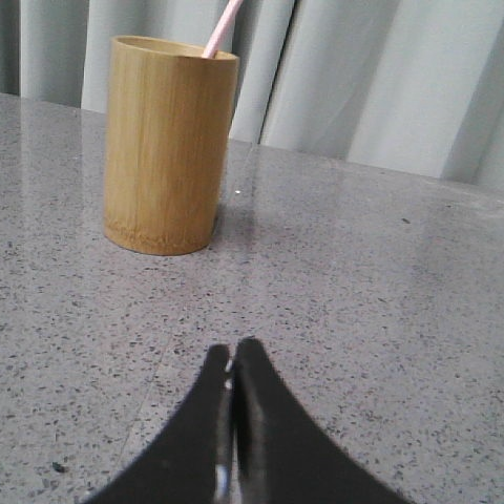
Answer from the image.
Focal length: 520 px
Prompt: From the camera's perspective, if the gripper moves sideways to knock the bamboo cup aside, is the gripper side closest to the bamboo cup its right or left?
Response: Left.

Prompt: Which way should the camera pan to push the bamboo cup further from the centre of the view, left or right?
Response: Right.

